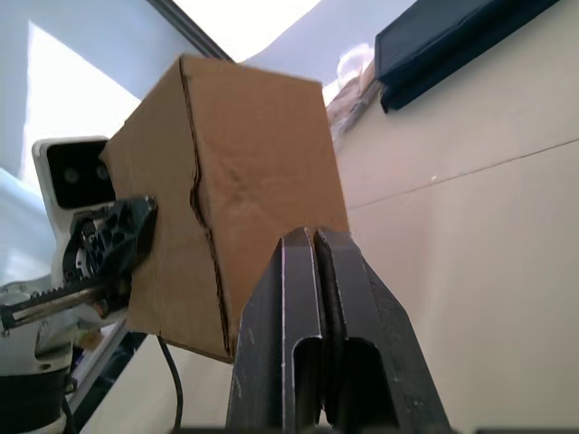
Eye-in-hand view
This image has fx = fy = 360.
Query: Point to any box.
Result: (x=254, y=173)
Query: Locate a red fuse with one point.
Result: This image doesn't seem to have a red fuse in it.
